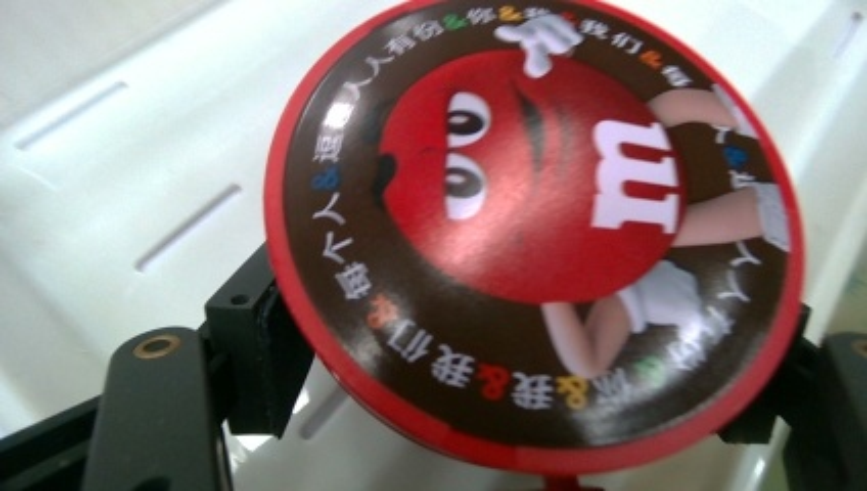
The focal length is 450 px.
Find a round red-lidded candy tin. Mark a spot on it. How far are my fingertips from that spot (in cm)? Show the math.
Where the fingertips would meet: at (473, 253), depth ~ 11.2 cm
Round red-lidded candy tin: at (534, 221), depth ~ 4.4 cm
Forward = object depth - fingertip depth = 4.4 - 11.2 = -6.8 cm
Right of the fingertips ~ 0.0 cm
Down from the fingertips ~ -0.4 cm
Total distance = sqrt(forward**2 + right**2 + down**2) = sqrt((-6.8)**2 + 0.0**2 + (-0.4)**2) = 6.8 cm
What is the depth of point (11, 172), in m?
0.129
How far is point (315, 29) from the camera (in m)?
0.159
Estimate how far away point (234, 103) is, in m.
0.145
